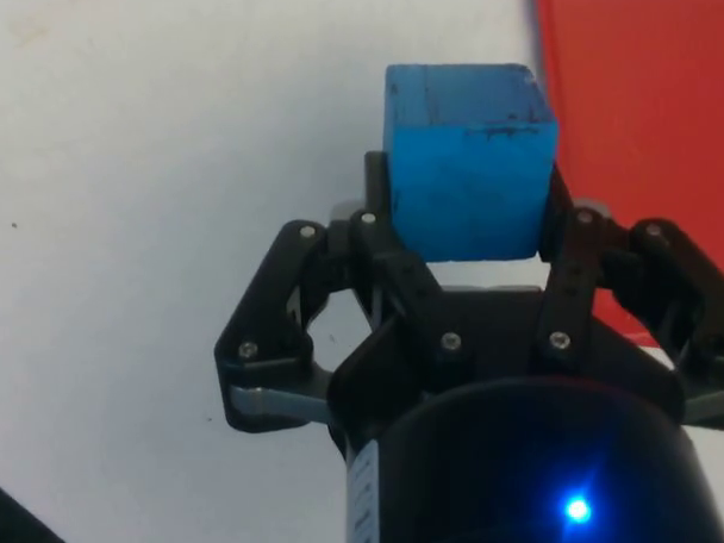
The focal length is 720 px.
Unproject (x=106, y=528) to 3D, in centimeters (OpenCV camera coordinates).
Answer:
(-20.5, 20.6, 58.2)

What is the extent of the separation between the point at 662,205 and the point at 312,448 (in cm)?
29.1

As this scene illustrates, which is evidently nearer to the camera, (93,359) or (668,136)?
(668,136)

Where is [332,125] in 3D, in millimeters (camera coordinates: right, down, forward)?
(-16, -80, 397)

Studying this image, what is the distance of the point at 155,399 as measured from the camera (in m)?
0.50

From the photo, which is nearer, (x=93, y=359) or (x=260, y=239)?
(x=260, y=239)

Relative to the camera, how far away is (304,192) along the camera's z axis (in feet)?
1.37

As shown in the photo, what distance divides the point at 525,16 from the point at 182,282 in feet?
0.82

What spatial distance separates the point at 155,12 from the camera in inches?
14.31

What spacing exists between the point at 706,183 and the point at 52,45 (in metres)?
0.36

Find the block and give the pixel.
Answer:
[469, 162]

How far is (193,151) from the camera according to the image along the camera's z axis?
1.325 feet

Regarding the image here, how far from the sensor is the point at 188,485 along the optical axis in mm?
554

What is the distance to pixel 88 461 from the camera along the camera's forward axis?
537mm

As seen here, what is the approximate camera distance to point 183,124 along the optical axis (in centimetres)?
39.5

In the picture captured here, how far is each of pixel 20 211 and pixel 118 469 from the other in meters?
0.22

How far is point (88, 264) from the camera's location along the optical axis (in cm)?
44.3

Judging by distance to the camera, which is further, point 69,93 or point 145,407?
point 145,407
